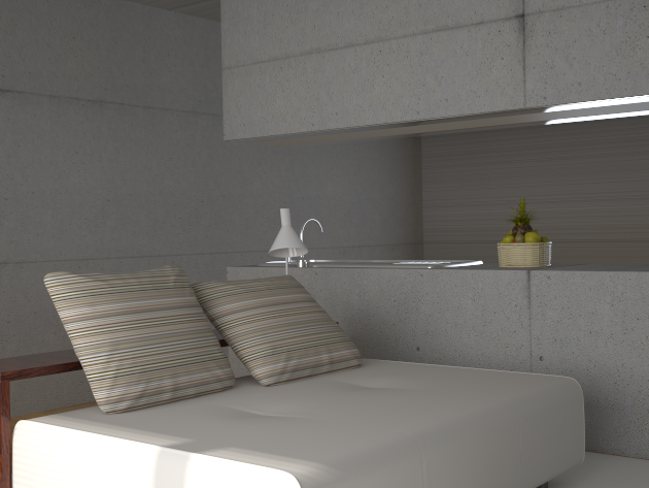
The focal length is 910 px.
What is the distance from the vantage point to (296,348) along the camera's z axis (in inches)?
183

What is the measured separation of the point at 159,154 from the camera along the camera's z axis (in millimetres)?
7560

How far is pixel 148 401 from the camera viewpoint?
3983 millimetres

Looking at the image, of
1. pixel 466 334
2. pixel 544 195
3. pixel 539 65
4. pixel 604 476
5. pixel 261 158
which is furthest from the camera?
pixel 544 195

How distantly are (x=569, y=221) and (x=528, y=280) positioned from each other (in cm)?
440

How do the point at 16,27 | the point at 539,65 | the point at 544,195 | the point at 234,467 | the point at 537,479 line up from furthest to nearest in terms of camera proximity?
the point at 544,195
the point at 16,27
the point at 539,65
the point at 537,479
the point at 234,467

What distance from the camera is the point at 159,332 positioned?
13.6 ft

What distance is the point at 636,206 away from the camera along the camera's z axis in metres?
9.03

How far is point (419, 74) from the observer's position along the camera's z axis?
5.77 metres

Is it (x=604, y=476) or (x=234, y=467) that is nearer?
(x=234, y=467)

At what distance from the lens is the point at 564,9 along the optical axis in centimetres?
514

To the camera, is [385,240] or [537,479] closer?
[537,479]

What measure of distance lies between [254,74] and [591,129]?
4.18 m

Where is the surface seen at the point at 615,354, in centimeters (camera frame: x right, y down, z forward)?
(161, 61, 501)

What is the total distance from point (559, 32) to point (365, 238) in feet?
15.8

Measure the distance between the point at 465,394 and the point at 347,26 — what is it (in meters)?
2.98

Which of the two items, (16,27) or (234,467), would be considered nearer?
(234,467)

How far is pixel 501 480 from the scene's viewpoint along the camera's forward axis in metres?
3.81

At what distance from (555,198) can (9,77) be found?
5.64 meters

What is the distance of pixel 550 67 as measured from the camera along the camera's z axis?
5.20 m

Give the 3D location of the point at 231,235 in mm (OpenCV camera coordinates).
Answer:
(-836, -75, 8199)

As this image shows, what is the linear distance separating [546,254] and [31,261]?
11.9 ft

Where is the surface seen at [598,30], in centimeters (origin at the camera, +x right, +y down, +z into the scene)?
(152, -119, 501)
